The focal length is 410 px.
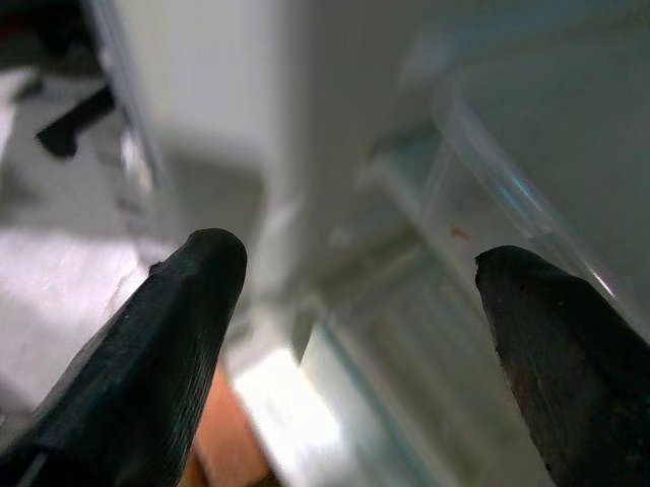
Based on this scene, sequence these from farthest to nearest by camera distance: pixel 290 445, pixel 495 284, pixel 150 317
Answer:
1. pixel 290 445
2. pixel 495 284
3. pixel 150 317

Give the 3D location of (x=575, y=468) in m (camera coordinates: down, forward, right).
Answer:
(0.037, 0.065, 0.040)

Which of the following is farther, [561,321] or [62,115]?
[62,115]

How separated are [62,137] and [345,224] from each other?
32.69 inches

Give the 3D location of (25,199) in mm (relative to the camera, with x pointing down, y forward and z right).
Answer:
(-75, 791, -577)

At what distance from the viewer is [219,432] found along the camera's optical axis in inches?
23.51

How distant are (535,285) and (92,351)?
76mm

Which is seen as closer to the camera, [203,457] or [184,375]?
[184,375]

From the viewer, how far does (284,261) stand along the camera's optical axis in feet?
0.725

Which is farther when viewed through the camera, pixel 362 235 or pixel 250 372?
pixel 250 372

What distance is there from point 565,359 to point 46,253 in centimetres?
86.7

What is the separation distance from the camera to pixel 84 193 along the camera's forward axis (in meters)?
0.808

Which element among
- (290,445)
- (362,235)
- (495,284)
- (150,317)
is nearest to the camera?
(150,317)

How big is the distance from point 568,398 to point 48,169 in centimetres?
97.5

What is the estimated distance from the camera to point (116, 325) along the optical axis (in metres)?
0.063

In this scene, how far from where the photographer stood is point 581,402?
63mm

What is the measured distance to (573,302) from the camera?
0.070 m

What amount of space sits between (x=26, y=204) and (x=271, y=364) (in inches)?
24.76

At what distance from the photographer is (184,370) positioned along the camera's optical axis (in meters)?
0.066

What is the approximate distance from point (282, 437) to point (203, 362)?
438 mm

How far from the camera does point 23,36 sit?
0.930 metres

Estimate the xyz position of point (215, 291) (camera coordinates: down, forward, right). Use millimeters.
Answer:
(11, 81, -21)

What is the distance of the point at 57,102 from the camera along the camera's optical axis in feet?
2.874
